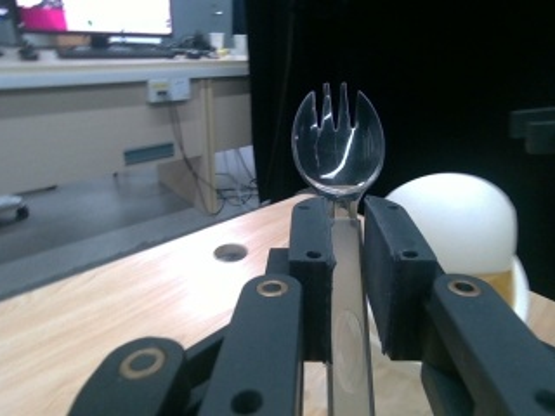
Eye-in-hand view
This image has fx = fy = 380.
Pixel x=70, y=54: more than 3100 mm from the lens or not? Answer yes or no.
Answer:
No
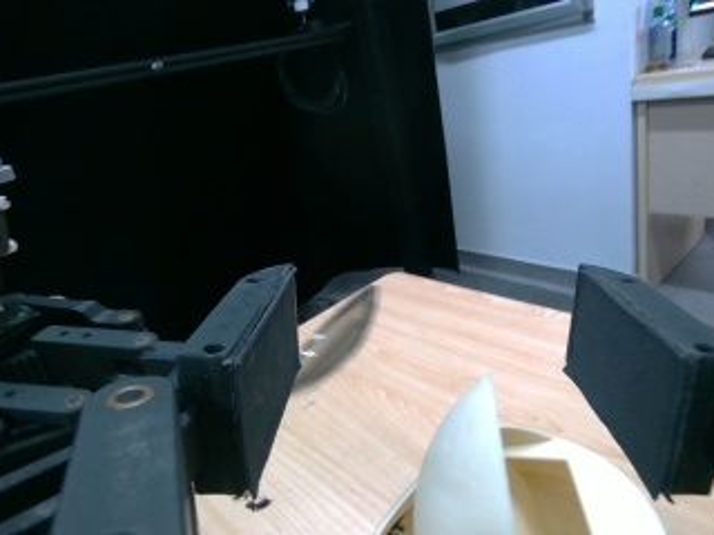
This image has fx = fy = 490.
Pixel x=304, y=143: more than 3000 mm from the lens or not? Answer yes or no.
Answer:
No
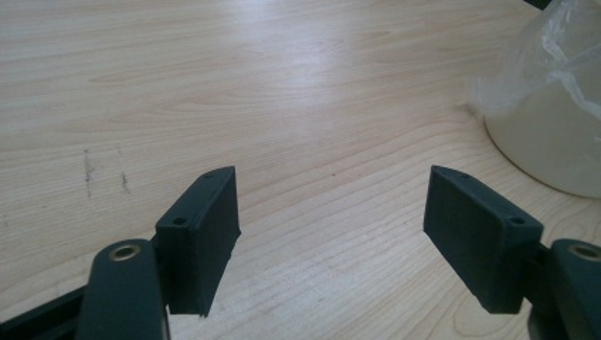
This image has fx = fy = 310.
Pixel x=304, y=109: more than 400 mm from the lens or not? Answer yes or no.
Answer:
No
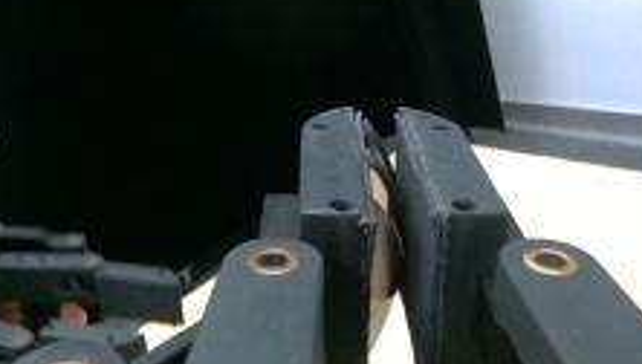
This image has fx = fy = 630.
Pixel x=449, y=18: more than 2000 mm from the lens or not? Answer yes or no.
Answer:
No
